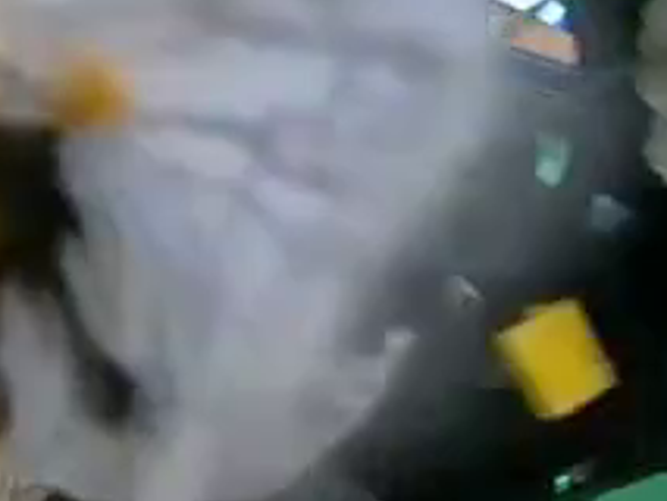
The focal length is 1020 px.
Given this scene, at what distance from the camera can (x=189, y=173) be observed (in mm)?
71

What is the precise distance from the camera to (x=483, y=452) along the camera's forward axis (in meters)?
0.187

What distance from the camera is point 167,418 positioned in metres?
0.075

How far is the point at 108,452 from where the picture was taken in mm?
75

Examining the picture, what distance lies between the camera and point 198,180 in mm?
72

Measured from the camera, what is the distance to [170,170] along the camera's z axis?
71mm

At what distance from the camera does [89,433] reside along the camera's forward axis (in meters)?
0.074

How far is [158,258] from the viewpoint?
7.1 centimetres
